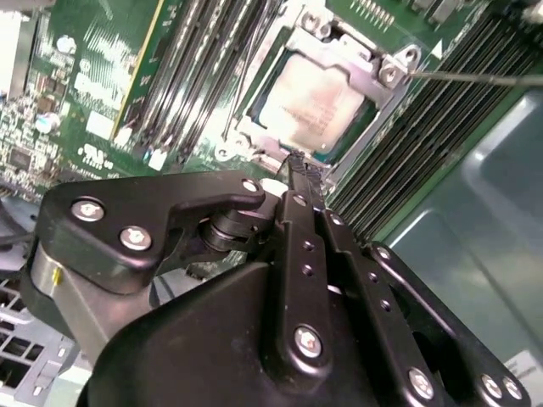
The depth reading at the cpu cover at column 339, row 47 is 15.5 centimeters.
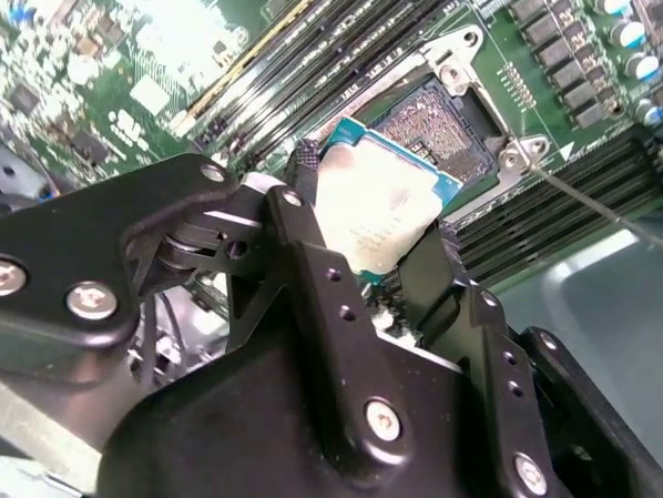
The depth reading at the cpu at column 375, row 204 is 14.4 centimeters.
